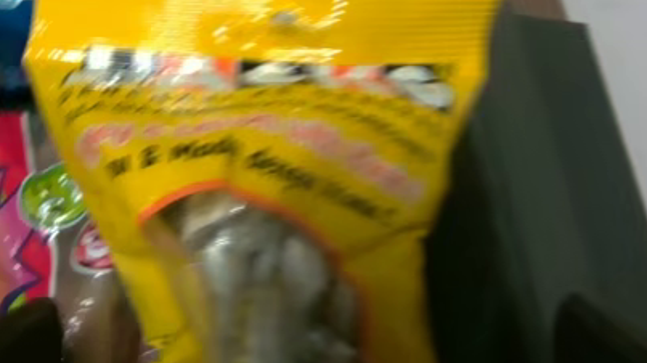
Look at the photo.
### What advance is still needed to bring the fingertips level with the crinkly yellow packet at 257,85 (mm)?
About 29 mm along the axis.

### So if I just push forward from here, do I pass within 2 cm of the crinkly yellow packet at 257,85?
Nope

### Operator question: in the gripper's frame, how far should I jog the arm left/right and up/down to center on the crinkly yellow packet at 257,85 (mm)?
Go 9 mm to the left and 39 mm up.

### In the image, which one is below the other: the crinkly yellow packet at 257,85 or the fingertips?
The fingertips appear below the crinkly yellow packet at 257,85 in the image.

